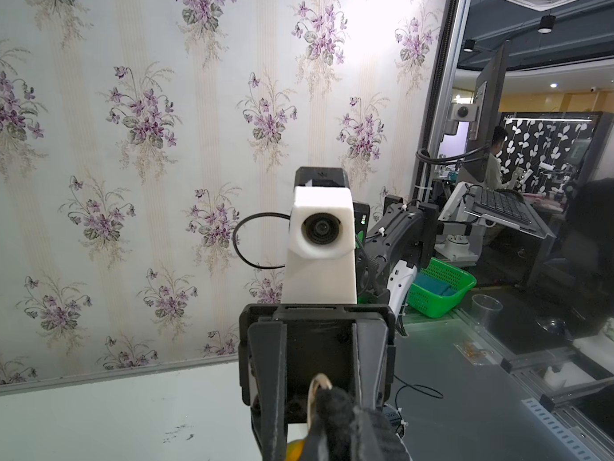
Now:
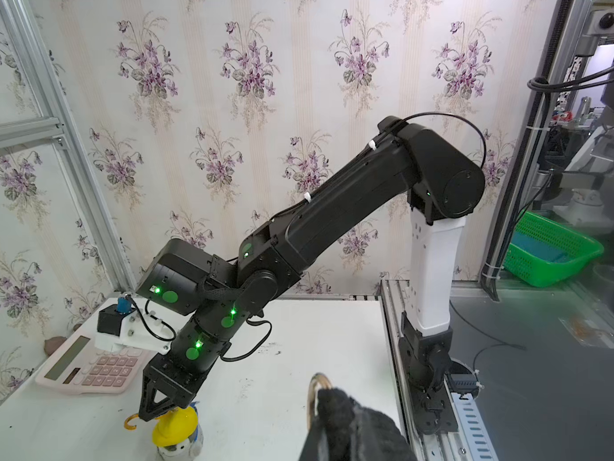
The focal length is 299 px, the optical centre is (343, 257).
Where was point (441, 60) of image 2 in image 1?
[343, 127]
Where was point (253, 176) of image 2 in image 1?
[148, 231]
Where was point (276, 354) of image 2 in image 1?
[188, 439]
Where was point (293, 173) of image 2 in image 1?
[198, 227]
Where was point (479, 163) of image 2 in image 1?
[381, 215]
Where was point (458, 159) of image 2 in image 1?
moved
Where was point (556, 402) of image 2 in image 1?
[465, 423]
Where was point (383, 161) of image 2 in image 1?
moved
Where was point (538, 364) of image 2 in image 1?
[446, 390]
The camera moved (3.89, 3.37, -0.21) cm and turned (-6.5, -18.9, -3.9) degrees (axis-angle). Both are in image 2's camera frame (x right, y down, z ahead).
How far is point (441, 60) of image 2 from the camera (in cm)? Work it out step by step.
In image 1: (343, 127)
Lens distortion: small, but non-square pixels can throw off triangulation
Depth by eye ≈ 62.7 cm
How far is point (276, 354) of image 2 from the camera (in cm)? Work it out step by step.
In image 1: (188, 439)
Lens distortion: small, but non-square pixels can throw off triangulation
Depth by eye ≈ 63.0 cm
